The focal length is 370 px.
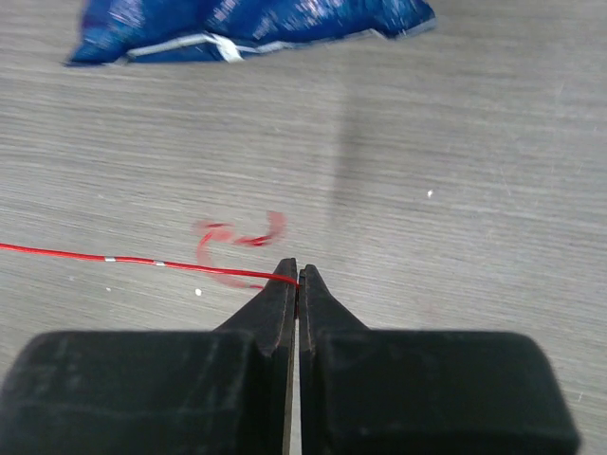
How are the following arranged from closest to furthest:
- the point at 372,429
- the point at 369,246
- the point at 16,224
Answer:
the point at 372,429 → the point at 369,246 → the point at 16,224

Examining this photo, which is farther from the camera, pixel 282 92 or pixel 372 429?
pixel 282 92

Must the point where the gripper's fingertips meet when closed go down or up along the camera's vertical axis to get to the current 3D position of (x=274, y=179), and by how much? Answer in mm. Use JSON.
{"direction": "up", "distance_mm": 46}

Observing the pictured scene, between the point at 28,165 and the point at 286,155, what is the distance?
0.195 m

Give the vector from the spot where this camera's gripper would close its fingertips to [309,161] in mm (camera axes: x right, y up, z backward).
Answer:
(5, 56, -64)

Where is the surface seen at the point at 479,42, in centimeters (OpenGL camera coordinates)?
(8.2, 8.7, -17.2)

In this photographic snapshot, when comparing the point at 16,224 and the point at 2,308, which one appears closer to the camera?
the point at 16,224

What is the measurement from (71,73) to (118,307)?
174 millimetres

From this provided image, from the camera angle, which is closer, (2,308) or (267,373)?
(267,373)

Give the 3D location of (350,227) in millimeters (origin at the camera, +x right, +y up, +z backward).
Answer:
(27, 0, -222)

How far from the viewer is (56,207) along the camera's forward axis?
273mm

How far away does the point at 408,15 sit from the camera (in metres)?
0.152

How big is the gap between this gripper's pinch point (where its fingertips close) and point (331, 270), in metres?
0.089

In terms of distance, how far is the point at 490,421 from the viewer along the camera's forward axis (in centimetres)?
3.0

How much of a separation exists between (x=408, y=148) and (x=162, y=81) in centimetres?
14.7

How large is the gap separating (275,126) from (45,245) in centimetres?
21.6

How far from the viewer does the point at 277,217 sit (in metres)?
0.231

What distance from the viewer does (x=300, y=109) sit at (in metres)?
0.204

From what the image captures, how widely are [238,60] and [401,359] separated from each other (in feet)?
0.666

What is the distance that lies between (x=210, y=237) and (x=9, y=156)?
0.163 metres

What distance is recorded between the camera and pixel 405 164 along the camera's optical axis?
0.659 feet

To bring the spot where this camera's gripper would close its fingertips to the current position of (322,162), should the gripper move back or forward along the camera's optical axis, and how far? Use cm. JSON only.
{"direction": "forward", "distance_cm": 6.2}

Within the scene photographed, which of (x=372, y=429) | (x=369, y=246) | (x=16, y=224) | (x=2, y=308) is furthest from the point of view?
(x=2, y=308)

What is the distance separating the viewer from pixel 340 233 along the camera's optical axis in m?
0.225

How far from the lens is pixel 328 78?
19.4 cm

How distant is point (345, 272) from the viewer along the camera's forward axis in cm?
23.4

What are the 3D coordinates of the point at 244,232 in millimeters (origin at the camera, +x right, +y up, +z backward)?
(-39, -4, -241)
